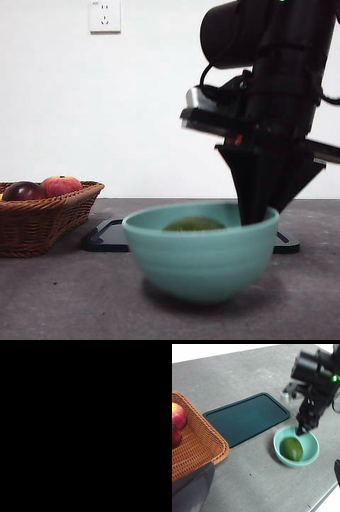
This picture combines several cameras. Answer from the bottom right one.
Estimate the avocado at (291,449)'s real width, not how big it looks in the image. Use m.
0.067 m
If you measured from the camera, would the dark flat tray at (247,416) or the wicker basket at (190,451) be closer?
The wicker basket
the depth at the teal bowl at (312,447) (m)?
0.450 m
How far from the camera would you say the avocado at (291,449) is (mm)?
434 mm
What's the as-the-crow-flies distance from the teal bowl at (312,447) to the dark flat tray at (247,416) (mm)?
241 mm
